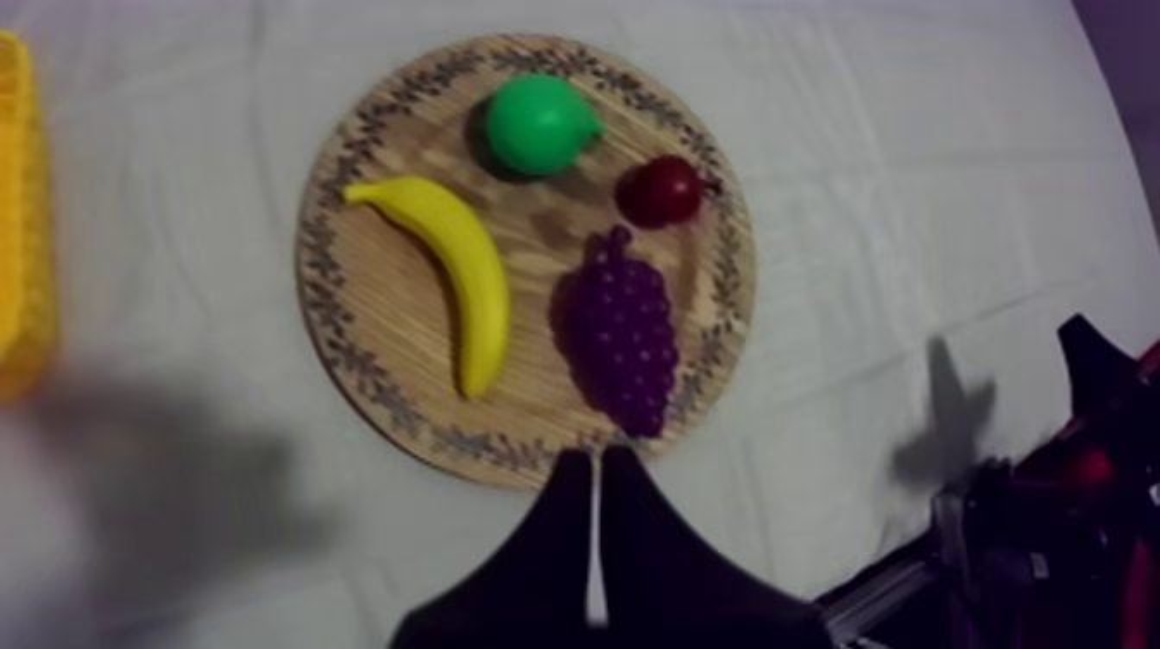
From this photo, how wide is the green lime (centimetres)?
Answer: Roughly 7 centimetres
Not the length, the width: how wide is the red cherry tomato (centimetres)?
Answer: Roughly 6 centimetres
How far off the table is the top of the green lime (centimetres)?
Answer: Roughly 6 centimetres
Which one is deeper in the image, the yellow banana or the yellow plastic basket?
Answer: The yellow banana
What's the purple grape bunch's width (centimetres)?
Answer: Roughly 7 centimetres
